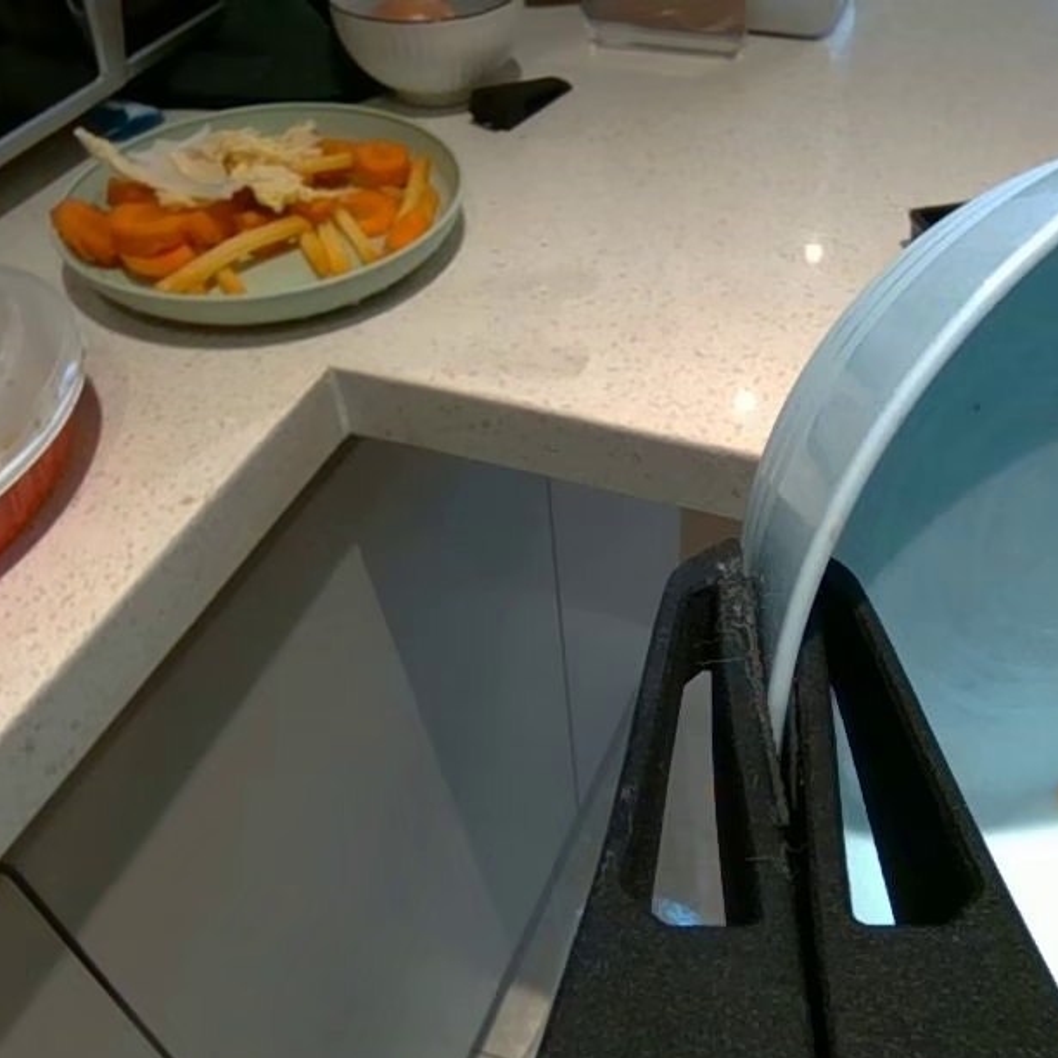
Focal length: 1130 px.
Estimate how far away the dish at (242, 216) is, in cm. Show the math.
Real size ≈ 18.8 cm
Edge pixels: (58, 245), (458, 184)
Size in the image = √((458 - 58)² + (245 - 184)²) = 405 px
Depth = focal length · real size / size in the image = 1130 · 18.8 / 405 = 52.5 cm
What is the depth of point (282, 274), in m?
0.530
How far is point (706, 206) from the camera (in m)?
0.601
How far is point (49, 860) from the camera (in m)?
0.429
